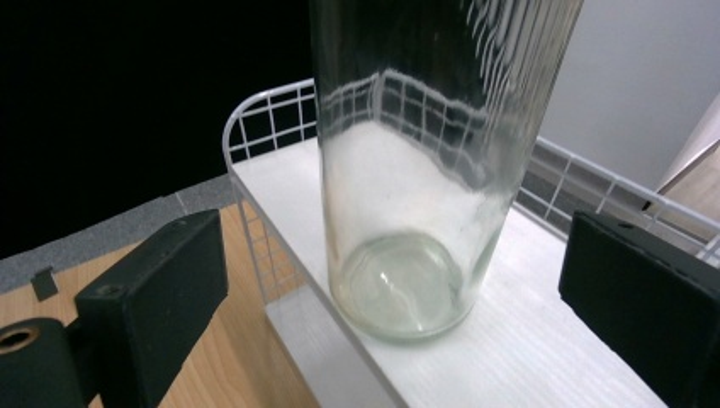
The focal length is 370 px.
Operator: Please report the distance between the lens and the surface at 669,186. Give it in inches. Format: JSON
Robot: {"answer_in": 61.2}
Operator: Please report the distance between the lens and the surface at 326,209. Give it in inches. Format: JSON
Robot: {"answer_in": 6.2}
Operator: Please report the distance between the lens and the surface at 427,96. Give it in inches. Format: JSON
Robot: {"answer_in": 4.2}
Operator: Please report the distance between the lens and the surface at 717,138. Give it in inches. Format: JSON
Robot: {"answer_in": 67.2}
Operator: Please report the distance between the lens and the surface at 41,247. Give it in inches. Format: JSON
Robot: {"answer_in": 44.5}
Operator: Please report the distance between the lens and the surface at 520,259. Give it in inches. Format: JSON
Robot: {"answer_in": 8.7}
